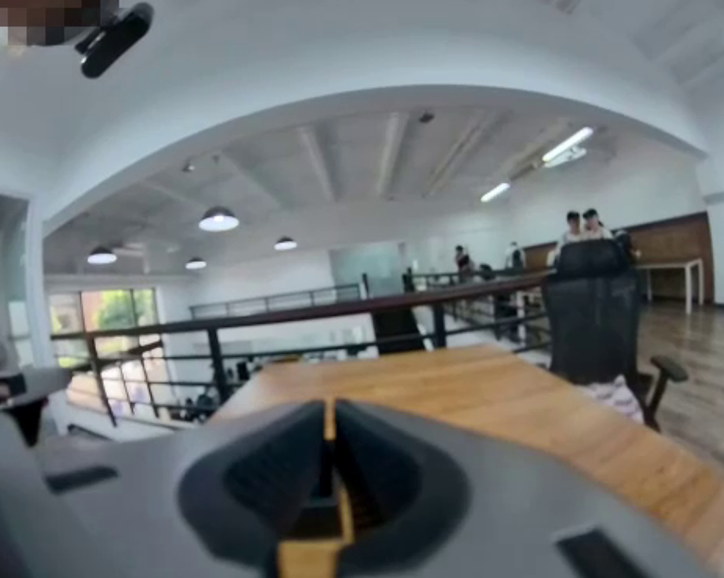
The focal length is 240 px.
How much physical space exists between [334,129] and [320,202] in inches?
115.87

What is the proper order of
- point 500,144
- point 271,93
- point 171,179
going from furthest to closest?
point 500,144 > point 171,179 > point 271,93

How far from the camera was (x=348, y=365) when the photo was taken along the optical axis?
0.93 meters

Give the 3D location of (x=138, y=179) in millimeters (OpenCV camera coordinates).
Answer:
(-1753, -894, 1284)

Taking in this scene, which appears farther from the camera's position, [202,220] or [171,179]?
[171,179]

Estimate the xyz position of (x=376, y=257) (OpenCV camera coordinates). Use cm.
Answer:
(43.7, -90.1, 676.8)

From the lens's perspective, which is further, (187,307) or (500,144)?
(187,307)

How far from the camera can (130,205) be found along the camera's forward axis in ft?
11.96

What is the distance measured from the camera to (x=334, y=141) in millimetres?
4006

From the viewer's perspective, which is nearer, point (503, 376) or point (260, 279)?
point (503, 376)

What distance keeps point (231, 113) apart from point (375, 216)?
18.183ft

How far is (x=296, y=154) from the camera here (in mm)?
4195

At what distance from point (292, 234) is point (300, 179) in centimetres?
170.3

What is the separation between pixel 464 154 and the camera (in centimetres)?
460.0

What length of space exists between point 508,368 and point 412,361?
1.141 feet

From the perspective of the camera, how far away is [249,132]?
125.5 cm

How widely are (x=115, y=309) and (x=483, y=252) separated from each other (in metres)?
10.29

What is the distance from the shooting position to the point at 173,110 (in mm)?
1108

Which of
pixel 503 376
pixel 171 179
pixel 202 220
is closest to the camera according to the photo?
pixel 503 376

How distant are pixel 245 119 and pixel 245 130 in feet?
0.34

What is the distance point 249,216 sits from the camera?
620.6cm

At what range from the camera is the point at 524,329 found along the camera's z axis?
9.027ft

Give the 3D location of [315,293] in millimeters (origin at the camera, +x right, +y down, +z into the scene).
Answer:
(-1295, 133, 6540)
